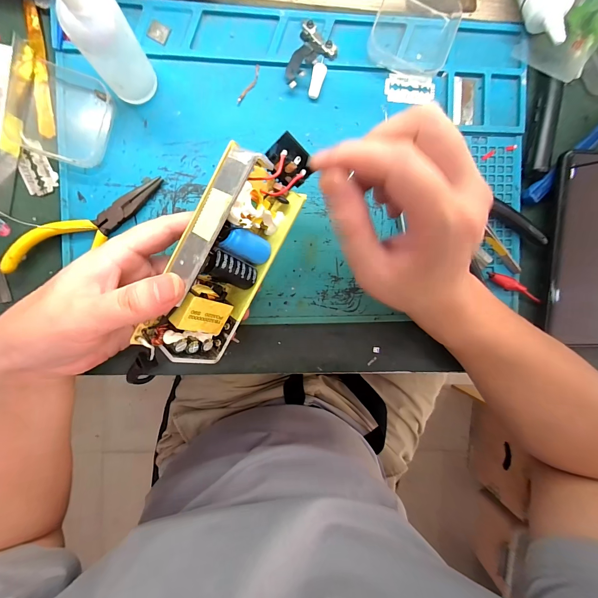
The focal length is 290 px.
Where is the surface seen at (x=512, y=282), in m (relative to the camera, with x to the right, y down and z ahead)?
(0.183, -0.014, 0.252)

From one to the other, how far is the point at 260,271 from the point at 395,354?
14.0cm

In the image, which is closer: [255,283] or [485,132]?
[255,283]

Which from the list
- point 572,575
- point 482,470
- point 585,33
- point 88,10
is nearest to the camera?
point 88,10

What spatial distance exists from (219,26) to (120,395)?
1.17 m

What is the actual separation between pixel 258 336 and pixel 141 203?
139 millimetres

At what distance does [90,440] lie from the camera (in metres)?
1.02

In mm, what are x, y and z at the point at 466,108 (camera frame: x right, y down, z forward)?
(143, -163, 252)

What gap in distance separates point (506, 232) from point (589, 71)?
0.16m

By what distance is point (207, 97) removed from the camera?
23.4cm

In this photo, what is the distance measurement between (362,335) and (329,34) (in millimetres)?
246

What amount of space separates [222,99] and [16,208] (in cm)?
18.0

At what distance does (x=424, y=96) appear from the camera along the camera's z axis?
0.807 feet

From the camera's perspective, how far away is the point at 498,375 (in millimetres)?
211

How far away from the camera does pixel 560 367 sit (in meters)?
0.21

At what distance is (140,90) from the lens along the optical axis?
0.22 meters

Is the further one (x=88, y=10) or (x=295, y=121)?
(x=295, y=121)

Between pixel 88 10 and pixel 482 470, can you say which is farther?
pixel 482 470

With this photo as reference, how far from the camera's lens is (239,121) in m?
0.24

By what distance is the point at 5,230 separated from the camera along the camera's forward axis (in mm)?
227

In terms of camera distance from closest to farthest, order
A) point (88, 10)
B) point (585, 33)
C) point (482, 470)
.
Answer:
point (88, 10), point (585, 33), point (482, 470)

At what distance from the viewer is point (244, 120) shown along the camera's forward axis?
237 millimetres

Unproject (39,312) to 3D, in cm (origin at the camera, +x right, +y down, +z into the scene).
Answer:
(-13.9, 0.7, 15.8)
